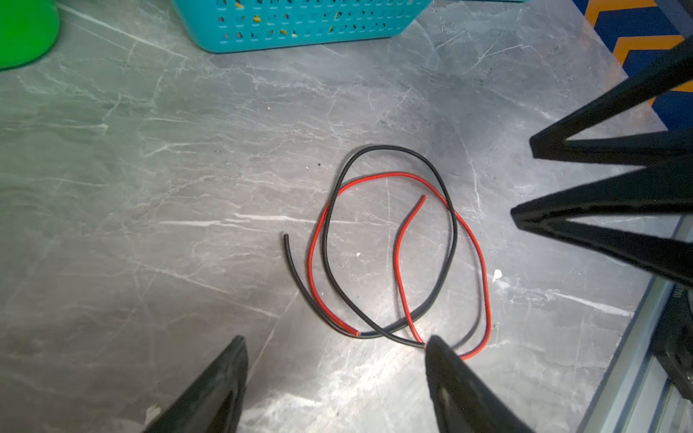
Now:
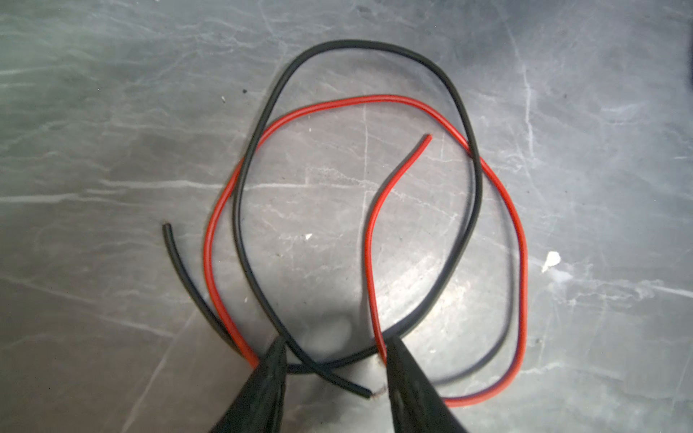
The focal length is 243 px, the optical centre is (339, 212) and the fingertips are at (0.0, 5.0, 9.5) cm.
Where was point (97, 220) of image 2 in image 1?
[232, 238]
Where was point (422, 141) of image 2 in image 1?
[420, 200]
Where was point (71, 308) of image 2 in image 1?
[214, 295]
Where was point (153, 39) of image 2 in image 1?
[266, 131]
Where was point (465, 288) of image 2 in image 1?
[449, 290]
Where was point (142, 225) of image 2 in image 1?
[259, 243]
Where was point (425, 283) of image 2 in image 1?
[427, 286]
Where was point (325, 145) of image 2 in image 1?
[365, 199]
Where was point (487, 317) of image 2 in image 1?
[464, 309]
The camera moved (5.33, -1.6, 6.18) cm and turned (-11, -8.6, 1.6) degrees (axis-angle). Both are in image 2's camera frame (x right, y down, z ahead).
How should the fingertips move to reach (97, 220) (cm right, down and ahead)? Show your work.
In image 1: (232, 238)
Lens distortion: small
With the camera's turn undone = (232, 238) rotated by (11, 8.6, -1.6) degrees = (274, 193)
Disparity in x = 274 - 97 = 177 px
Pixels from centre = 274 - 339 = -65 px
Depth = (focal length * move right - pixels from centre * move ahead) / disparity = (243 * 5.33 - (-65) * 6.18) / 177 = (1295.19 - (-401.7)) / 177 = 1696.89 / 177 = 9.6 cm
Right of the camera = (x - centre x) * depth / focal length = (97 - 339) * 9.6 / 243 = -9.6 cm
Down from the camera = (y - centre y) * depth / focal length = (220 - 212) * 9.6 / 243 = 0.3 cm
From the fingertips = (right, down, depth) - fingertips = (-9.6, 0.3, 9.6) - (0.0, 5.0, 9.5) = (-9.6, -4.7, 0.1) cm
Is that point where the fingertips would close? no
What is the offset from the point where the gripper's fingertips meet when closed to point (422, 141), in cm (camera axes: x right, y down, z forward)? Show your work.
In image 1: (420, 200)
Lens distortion: small
With the camera's turn undone = (420, 200) rotated by (11, 8.6, -1.6) degrees = (465, 147)
Disparity in x = 465 - 422 = 43 px
Pixels from centre = 465 - 339 = 126 px
Depth = (focal length * move right - pixels from centre * move ahead) / disparity = (243 * 5.33 - 126 * 6.18) / 43 = (1295.19 - 778.68) / 43 = 516.51 / 43 = 12.0 cm
Right of the camera: about 4.1 cm
Down from the camera: about -3.3 cm
From the fingertips = (right, down, depth) - fingertips = (4.1, -3.3, 12.0) - (0.0, 5.0, 9.5) = (4.1, -8.3, 2.5) cm
Is that point where the fingertips would close? no
